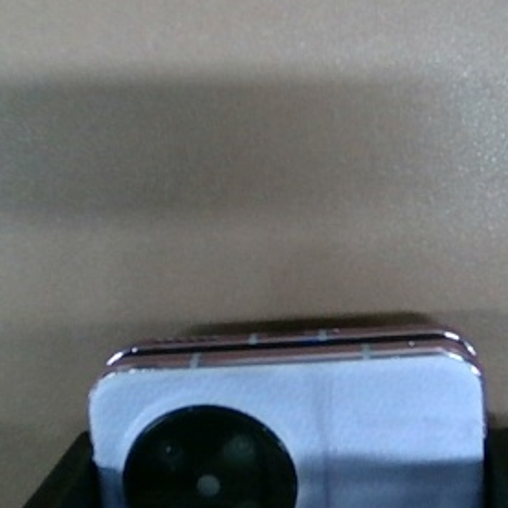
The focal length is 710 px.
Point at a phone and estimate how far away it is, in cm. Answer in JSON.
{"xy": [287, 474], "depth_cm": 12.8}
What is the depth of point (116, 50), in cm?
14.9
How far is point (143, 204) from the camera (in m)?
0.151
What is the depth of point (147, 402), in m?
0.129
